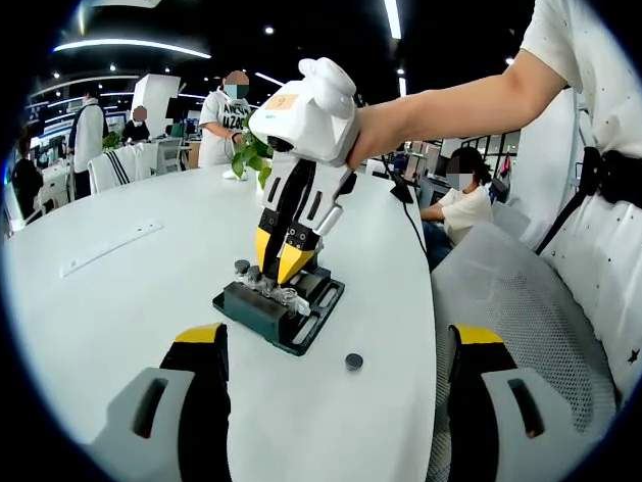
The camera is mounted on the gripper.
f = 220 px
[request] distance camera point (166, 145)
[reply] Approximately 224 centimeters
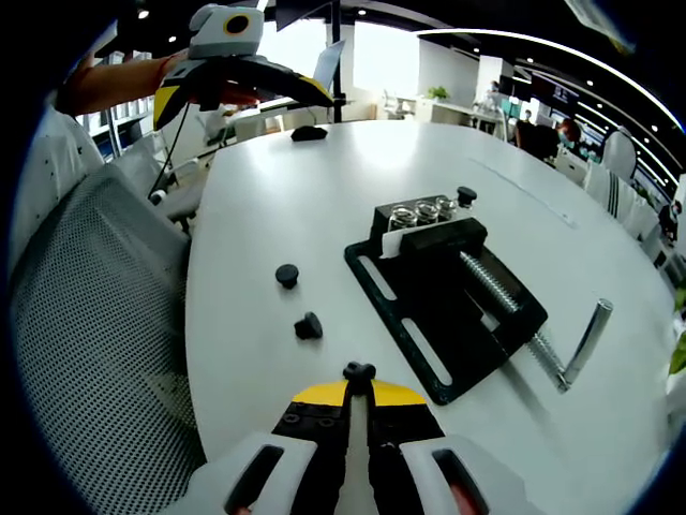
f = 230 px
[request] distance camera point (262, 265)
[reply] Approximately 20 centimeters
